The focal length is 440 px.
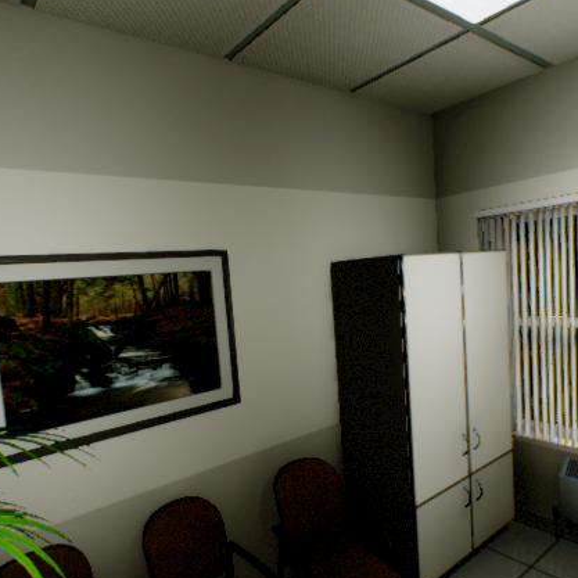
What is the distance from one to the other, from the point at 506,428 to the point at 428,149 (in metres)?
2.30

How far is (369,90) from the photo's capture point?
3.23m

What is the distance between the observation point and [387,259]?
8.57 feet

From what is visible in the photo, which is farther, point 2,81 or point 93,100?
point 93,100

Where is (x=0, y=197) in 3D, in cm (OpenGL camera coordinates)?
(-123, 39, -186)

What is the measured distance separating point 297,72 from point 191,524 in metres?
2.69

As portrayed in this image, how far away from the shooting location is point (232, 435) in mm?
2533

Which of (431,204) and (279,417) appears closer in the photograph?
(279,417)

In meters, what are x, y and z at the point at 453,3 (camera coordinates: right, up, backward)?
(0.79, 1.36, -2.28)

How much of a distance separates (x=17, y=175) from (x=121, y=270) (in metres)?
0.59

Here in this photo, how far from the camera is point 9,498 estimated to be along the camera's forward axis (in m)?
1.81

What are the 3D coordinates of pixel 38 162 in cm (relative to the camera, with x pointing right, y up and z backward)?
(-112, 55, -196)

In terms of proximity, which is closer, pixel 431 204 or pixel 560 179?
pixel 560 179

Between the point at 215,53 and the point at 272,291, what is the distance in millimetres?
1359

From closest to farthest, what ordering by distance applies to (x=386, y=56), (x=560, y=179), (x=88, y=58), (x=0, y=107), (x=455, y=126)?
1. (x=0, y=107)
2. (x=88, y=58)
3. (x=386, y=56)
4. (x=560, y=179)
5. (x=455, y=126)

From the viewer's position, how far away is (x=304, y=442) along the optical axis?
288 cm

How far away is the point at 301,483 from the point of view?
2.61m

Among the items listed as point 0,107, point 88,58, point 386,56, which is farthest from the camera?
point 386,56

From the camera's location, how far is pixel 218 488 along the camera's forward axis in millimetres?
2462

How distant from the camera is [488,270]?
3.14m

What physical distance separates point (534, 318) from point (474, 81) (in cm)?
171

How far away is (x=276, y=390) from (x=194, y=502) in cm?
81

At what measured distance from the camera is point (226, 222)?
2564 mm
